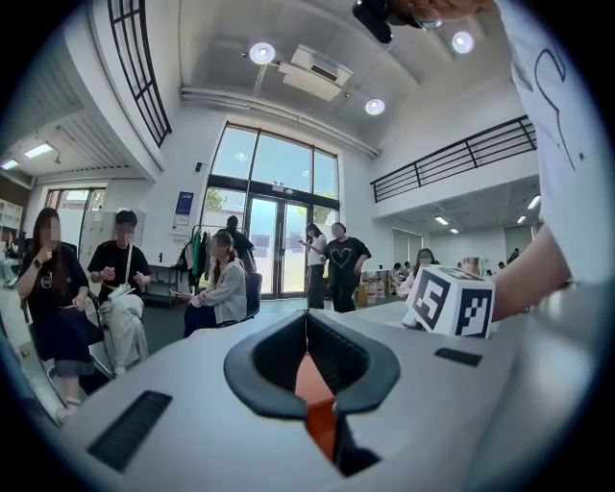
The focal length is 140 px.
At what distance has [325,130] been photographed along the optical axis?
3.32 meters

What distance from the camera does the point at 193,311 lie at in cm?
86.0

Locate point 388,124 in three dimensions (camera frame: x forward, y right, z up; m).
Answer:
(3.466, 2.620, 3.774)

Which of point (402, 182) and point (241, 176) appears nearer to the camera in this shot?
point (241, 176)

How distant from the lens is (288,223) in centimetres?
321.4

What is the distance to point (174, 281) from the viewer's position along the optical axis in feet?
6.10

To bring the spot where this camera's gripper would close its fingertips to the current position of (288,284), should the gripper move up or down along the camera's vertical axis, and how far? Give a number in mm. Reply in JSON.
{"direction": "down", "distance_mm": 875}

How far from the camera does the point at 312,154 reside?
368.6cm

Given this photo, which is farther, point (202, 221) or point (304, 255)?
point (304, 255)

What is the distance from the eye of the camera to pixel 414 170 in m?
2.99

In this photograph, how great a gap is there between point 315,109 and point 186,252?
4.90 metres

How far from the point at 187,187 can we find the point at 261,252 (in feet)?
6.24

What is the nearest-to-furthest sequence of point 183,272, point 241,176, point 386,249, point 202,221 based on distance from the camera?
point 183,272 < point 202,221 < point 241,176 < point 386,249

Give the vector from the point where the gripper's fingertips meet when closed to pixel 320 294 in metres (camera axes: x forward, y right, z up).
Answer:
(2.008, 0.207, -0.732)

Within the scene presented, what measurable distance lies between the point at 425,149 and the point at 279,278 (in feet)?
15.65

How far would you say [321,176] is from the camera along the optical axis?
3.77 metres

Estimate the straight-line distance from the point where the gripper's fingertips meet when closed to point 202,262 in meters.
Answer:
2.55

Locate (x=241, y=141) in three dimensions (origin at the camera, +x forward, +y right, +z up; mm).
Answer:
(2879, -1540, 2420)

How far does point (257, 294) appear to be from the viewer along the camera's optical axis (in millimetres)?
1257

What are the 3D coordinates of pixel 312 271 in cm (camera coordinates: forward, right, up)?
(215.3, 9.8, -43.2)

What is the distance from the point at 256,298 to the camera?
124.4cm

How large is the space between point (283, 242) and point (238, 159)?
2151 mm

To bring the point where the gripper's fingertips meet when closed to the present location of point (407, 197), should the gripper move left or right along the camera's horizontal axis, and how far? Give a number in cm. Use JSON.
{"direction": "right", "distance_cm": 256.4}

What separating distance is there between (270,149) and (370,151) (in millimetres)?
3157

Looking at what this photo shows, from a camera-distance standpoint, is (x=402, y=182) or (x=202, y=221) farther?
(x=402, y=182)

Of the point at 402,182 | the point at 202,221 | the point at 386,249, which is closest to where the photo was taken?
the point at 202,221

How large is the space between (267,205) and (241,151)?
1.47 m
